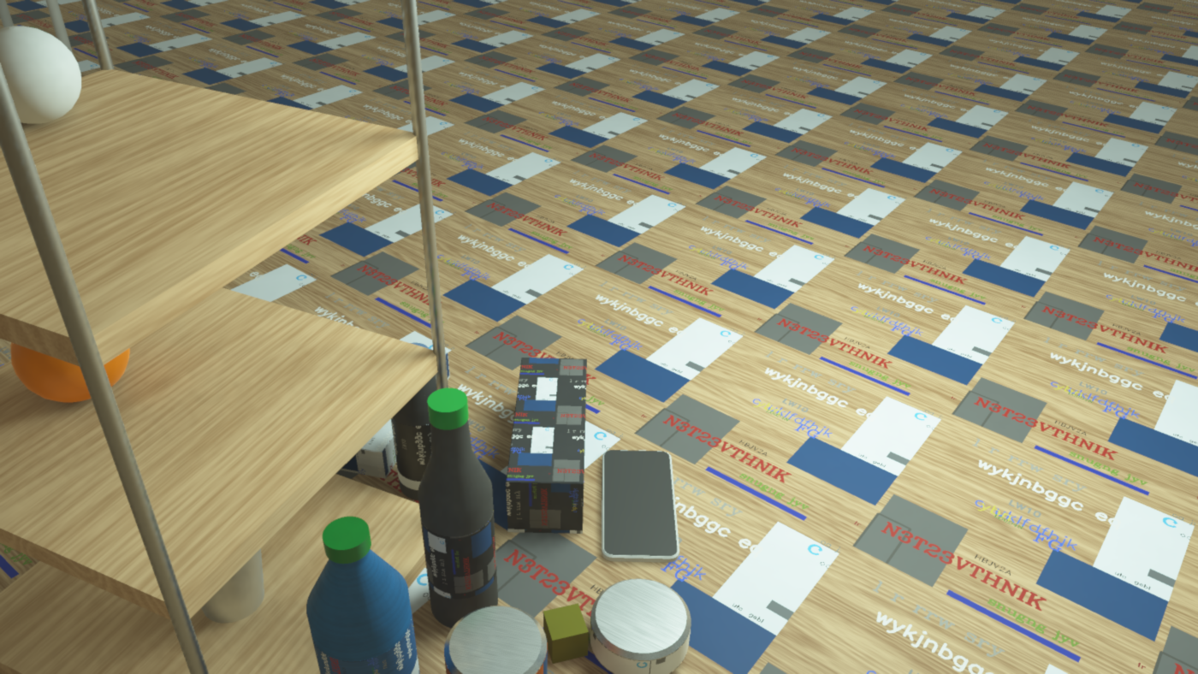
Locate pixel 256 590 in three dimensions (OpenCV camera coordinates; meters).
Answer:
(-0.291, 0.215, 0.789)

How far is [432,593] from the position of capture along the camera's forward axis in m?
0.801

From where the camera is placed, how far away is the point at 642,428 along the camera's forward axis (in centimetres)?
104.1

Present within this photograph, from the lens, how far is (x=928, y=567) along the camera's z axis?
2.896 ft

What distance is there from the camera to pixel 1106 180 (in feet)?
5.346

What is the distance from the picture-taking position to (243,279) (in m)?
1.282

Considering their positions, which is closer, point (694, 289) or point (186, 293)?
point (186, 293)

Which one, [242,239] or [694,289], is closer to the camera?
[242,239]

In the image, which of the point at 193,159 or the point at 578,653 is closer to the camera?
the point at 193,159

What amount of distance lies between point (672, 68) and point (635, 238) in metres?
0.800

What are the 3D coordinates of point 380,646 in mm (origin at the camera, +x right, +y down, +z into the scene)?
(-148, 210, 631)

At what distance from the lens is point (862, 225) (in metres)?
1.463

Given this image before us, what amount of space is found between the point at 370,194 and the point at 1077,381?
106.6 cm

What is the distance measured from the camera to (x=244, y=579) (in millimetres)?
766

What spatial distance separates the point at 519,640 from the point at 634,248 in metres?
0.801

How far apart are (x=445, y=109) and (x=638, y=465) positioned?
1.089 meters

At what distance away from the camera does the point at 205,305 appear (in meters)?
0.837
